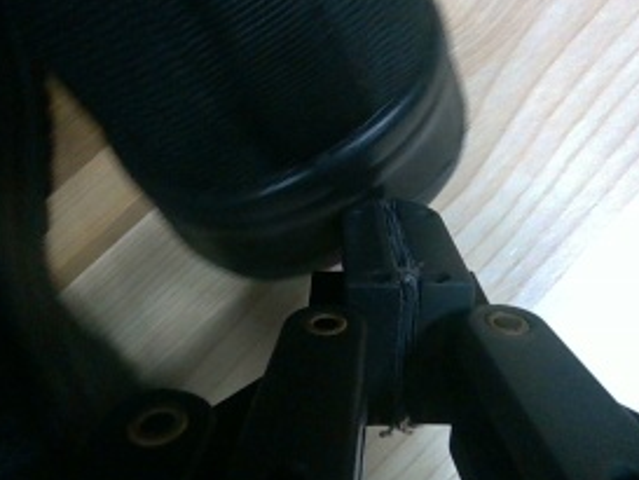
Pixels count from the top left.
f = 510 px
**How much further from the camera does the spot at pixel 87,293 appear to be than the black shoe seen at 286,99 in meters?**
0.066 metres, approximately.

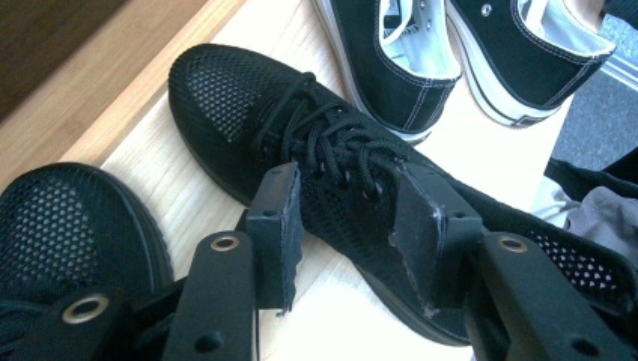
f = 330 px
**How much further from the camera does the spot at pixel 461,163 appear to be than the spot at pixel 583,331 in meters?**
0.215 metres, approximately.

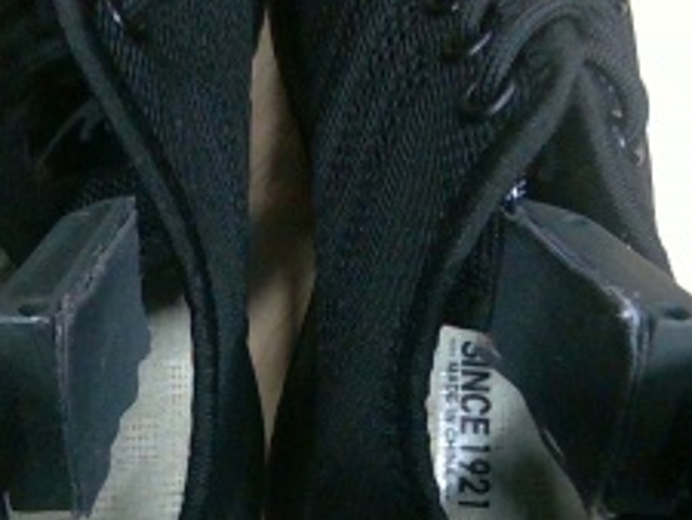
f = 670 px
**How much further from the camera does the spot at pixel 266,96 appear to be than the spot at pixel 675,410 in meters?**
0.129 metres, approximately.

